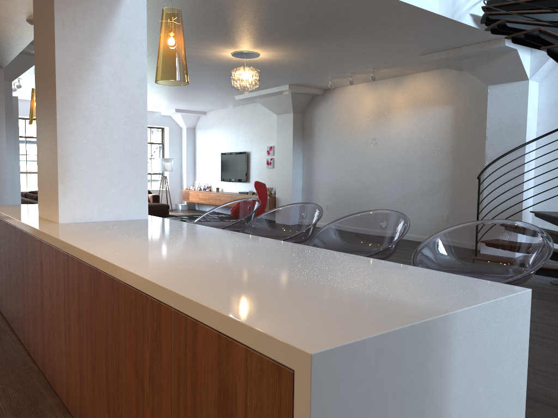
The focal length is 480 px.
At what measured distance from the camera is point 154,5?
5.22 metres

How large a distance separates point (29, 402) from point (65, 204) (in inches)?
47.5

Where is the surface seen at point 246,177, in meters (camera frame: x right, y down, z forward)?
(-0.86, -0.85, 12.83)

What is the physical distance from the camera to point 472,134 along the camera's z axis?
779 centimetres

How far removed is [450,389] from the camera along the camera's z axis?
1235 mm

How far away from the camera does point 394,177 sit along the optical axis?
29.7ft

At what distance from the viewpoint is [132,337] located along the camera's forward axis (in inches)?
65.8

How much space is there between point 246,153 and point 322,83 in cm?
371

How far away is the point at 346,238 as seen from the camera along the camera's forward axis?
103 inches

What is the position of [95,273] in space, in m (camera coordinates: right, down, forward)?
(-0.75, 0.26, 1.98)

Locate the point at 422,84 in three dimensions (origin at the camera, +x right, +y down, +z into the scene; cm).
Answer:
(253, -220, 850)

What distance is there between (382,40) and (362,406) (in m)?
6.21

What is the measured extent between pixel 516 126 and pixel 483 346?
6.49 metres

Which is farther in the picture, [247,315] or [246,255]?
[246,255]

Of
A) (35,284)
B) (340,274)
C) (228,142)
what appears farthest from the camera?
(228,142)

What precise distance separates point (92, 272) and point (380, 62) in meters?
6.80

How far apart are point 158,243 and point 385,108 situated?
7.63 meters

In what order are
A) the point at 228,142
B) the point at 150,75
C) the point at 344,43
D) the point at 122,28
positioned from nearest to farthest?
1. the point at 122,28
2. the point at 344,43
3. the point at 150,75
4. the point at 228,142

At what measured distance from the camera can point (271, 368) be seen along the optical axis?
1032 millimetres

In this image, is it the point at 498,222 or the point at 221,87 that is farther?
the point at 221,87

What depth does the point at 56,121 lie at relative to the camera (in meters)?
3.05

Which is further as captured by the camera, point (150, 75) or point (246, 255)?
point (150, 75)

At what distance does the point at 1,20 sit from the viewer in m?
4.22
